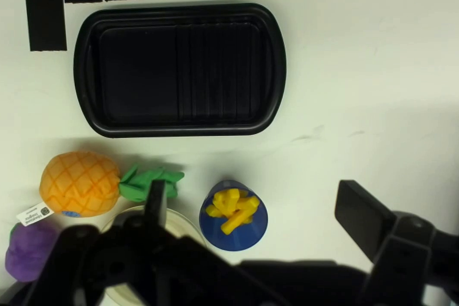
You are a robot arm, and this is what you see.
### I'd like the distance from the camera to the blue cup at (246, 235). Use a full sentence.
Measured from the camera, the blue cup at (246, 235) is 36.0cm away.

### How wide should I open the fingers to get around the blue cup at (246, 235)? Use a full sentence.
The true width of the blue cup at (246, 235) is 7.7cm.

